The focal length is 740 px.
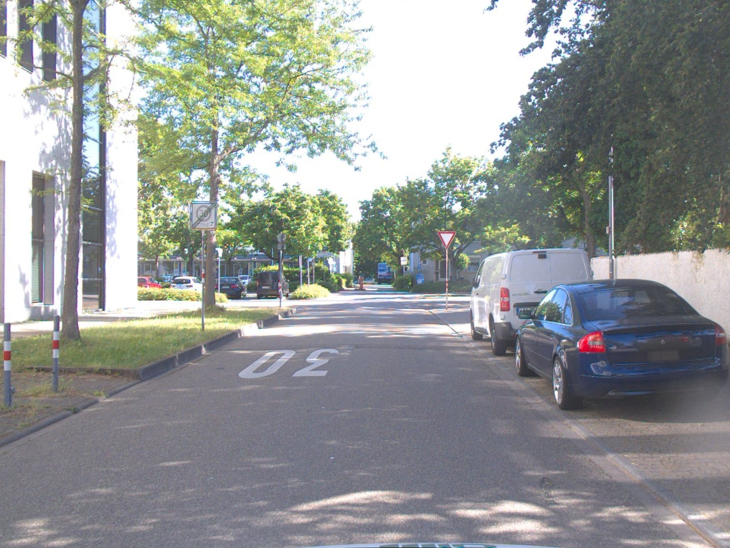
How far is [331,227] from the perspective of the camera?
59.0 meters

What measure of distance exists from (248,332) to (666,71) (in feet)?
46.5

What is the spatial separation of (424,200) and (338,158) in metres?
30.7

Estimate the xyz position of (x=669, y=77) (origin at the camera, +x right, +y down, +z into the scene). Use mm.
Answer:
(3110, -1907, 7384)

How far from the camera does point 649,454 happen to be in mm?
6283

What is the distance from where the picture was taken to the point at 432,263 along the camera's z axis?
227 feet

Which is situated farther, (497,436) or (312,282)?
(312,282)

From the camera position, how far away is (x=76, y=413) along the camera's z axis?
8.73 m

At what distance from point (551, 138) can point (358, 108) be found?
783 inches

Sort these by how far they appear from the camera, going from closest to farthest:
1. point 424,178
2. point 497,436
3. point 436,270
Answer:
point 497,436, point 424,178, point 436,270

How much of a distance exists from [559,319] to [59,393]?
642cm

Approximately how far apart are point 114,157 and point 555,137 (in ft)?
79.7

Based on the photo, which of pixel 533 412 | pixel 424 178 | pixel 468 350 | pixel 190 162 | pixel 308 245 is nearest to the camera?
pixel 533 412

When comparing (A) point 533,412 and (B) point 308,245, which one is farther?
(B) point 308,245

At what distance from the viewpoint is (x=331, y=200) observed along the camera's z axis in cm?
5956

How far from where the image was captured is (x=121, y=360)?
38.7 ft

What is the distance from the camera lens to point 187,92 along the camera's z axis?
16.4 meters

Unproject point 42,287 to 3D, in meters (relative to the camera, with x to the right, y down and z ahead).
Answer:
(-9.98, 0.38, 23.35)

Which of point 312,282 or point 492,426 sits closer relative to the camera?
point 492,426

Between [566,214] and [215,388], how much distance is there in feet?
110

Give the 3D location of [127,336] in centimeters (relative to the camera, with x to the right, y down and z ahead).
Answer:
(-499, 126, 1578)

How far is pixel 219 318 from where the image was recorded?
71.6 ft

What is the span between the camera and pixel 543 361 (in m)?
9.61
